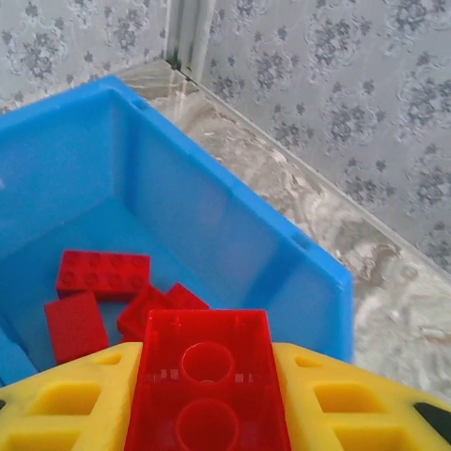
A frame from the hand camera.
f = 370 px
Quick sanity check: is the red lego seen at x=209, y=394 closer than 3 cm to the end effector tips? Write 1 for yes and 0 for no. 1
